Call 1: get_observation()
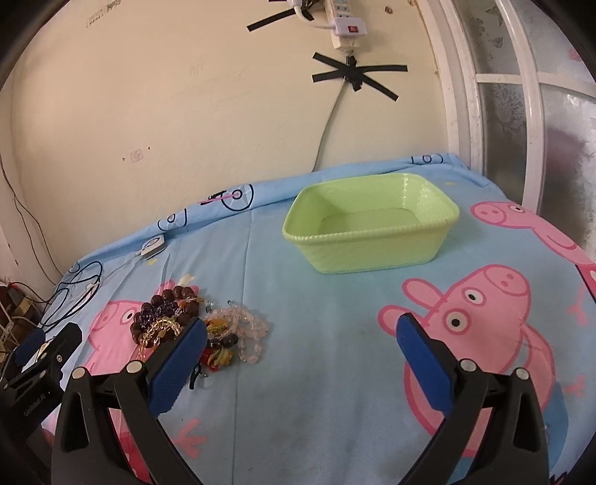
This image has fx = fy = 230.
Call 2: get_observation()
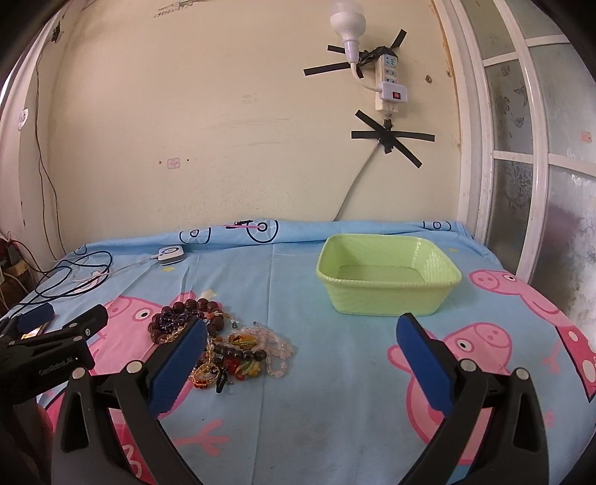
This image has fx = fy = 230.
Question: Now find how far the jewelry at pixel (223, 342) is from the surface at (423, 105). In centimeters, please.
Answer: 65.7cm.

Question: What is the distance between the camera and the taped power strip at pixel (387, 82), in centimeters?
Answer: 35.8cm.

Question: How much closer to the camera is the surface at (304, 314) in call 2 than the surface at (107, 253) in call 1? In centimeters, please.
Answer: 18.4cm.

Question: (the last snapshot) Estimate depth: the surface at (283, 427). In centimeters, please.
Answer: 13.3cm.

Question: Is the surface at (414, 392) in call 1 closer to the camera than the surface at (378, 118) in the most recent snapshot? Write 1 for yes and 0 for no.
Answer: 1

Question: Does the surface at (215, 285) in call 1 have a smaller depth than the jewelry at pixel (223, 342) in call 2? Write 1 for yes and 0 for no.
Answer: 0

